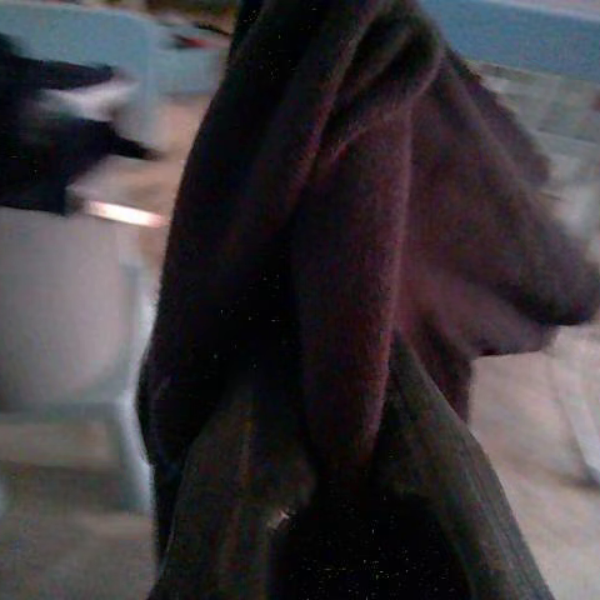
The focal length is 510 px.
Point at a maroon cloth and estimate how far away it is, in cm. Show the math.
Pixel: (358, 205)
Endpoints: (346, 481), (432, 25)
Size in pixels = sqrt((432 - 346)^2 + (481 - 25)^2) = 464 px
Actual size: about 6.4 cm
Depth = focal length * actual size / size in pixels = 510 * 6.4 / 464 = 7.0 cm
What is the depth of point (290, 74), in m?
0.068
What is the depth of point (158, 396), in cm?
8.2
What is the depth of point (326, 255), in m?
0.064
